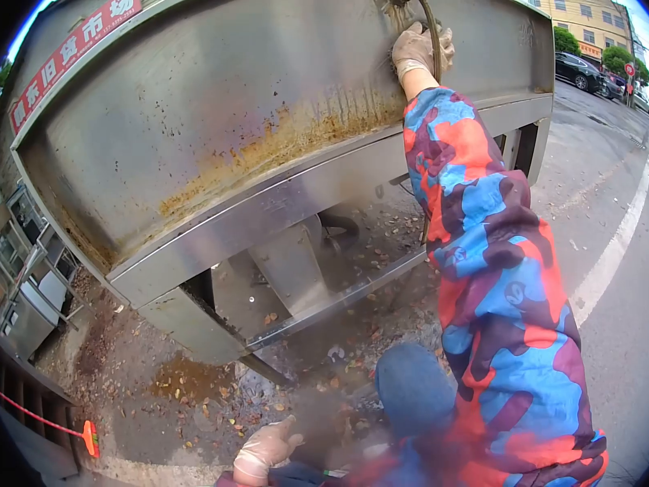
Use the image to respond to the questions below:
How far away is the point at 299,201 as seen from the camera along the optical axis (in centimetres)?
37.8

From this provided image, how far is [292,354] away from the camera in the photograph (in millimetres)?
982

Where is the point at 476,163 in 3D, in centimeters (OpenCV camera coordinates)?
(13.8, -7.4, 18.9)

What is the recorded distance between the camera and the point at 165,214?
337 millimetres

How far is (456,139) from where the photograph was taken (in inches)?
7.88

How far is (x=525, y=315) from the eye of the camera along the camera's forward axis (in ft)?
0.383

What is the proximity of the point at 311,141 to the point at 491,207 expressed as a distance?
0.288m

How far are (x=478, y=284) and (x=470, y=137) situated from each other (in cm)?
14.2

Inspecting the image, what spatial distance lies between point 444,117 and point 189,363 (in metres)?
1.396

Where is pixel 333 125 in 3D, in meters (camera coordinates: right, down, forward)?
(0.012, -0.190, 0.366)

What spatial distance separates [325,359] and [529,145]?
112.3 centimetres

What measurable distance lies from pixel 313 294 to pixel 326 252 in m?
0.108

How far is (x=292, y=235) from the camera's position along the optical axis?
0.420 metres

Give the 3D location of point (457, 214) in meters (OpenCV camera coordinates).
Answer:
(0.116, -0.026, 0.194)

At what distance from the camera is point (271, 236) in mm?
398

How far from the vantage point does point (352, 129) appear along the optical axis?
382 mm

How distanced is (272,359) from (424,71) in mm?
1097

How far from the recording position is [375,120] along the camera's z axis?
0.385 m
